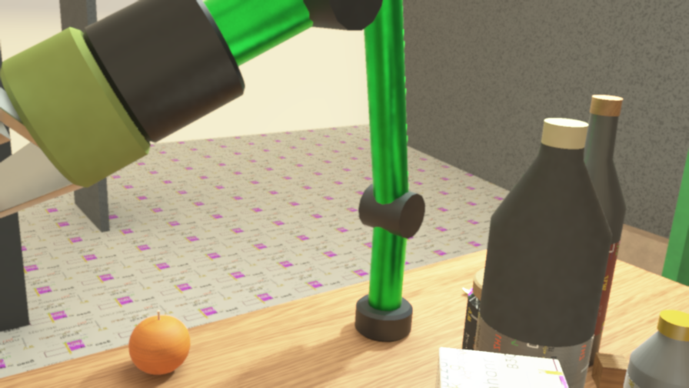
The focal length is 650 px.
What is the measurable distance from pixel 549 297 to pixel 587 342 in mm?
55

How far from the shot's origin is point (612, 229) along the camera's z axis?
26.90 inches

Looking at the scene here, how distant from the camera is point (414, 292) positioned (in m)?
0.897

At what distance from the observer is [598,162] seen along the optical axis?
68.1cm

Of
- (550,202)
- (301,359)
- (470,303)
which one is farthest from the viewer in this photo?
(301,359)

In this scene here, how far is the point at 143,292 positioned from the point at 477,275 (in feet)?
7.627

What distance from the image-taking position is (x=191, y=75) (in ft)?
1.111

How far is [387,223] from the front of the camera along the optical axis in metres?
0.723

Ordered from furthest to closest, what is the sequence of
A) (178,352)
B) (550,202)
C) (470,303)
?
1. (178,352)
2. (470,303)
3. (550,202)

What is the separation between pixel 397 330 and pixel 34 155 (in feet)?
1.572

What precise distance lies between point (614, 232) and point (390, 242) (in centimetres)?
24.1

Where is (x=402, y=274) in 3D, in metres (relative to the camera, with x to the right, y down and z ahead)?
(0.068, 0.095, 0.760)

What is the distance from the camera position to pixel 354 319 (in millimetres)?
789

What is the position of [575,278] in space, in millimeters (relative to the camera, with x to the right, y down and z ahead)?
(162, 59, 452)

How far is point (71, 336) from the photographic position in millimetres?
2332

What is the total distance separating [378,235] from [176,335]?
24.6cm

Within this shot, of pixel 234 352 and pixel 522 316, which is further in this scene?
pixel 234 352

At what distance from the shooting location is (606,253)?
46.2 cm

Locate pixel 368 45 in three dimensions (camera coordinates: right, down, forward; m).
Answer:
(0.024, -0.150, 0.652)

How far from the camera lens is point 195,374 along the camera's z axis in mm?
680

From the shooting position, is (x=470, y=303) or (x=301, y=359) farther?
(x=301, y=359)

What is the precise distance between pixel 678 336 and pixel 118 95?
1.532ft

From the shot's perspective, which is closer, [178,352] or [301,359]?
[178,352]
